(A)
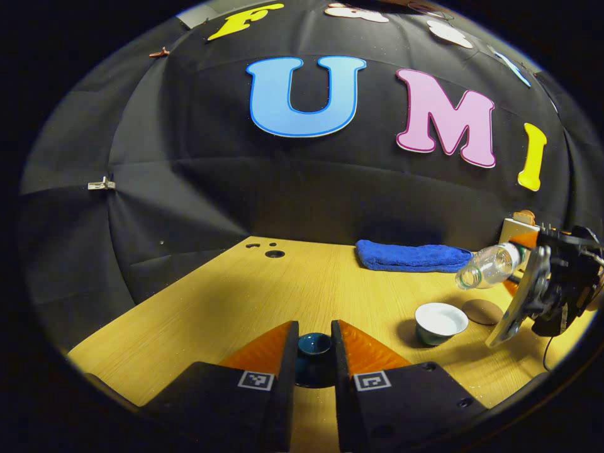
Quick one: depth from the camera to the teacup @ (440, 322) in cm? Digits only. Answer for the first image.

19.1

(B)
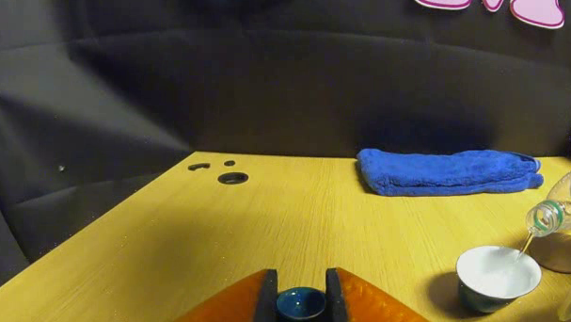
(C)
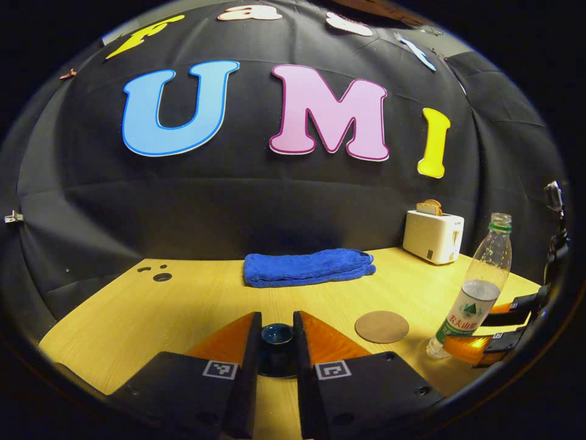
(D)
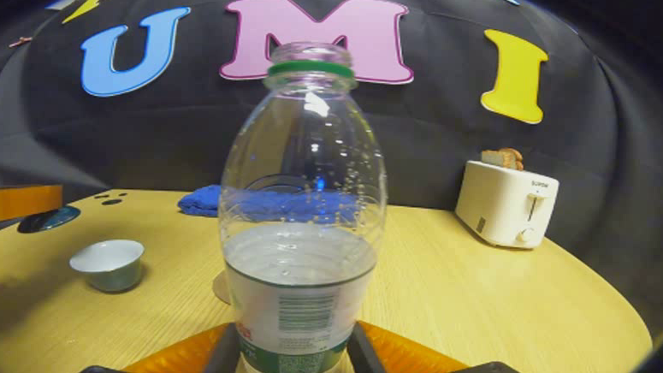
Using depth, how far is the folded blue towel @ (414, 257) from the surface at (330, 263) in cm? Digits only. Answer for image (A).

23.5

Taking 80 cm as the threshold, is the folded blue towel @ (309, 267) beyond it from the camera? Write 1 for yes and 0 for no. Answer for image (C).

0

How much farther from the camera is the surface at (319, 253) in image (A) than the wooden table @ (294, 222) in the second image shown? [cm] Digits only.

18.4

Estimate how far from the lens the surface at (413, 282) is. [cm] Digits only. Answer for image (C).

39.2

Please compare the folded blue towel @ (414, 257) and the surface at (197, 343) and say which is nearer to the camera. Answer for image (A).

surface at (197, 343)

